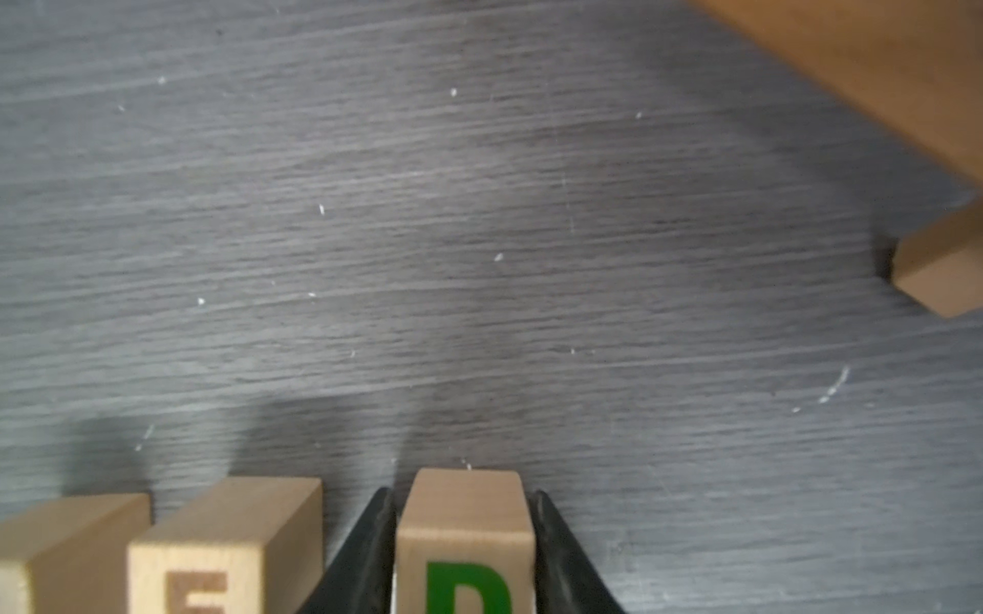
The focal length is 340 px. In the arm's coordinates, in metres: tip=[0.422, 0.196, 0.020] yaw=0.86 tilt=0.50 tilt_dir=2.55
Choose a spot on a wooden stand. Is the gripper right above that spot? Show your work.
Wooden stand: at (878, 69)
Where the gripper would land: (481, 505)
Error right in the image ≈ 0.110 m
Error up in the image ≈ 0.114 m
Image right, in the arm's axes = (cos(yaw), sin(yaw)) = (cos(0.86), sin(0.86)) = (0.652, 0.758)
Image up, in the arm's axes = (-sin(yaw), cos(yaw)) = (-0.758, 0.652)
Move = error right · image right + error up · image up = 0.110 · (0.652, 0.758) + 0.114 · (-0.758, 0.652) = (-0.015, 0.158) m
Target = tip + move = (0.422, 0.196) + (-0.015, 0.158) = (0.407, 0.354) m
Distance to move = √((-0.015)² + 0.158²) = 0.159 m
Lined up (within 0.02 m)? 0.159 ≥ 0.02, so no
